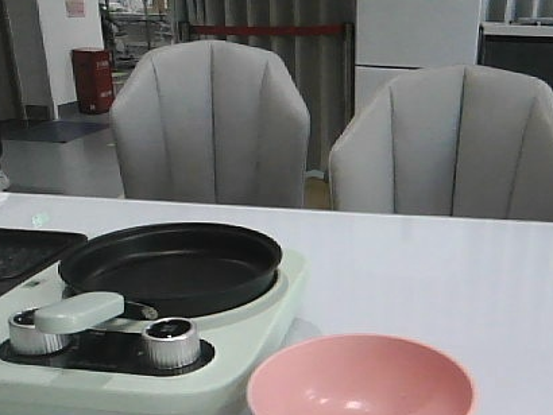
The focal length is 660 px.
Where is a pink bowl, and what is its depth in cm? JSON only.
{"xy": [336, 383], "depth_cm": 43.6}
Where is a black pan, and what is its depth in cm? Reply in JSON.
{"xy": [177, 268], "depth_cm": 55.4}
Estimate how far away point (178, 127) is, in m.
1.74
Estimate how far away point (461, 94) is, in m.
1.34
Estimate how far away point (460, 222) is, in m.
0.89
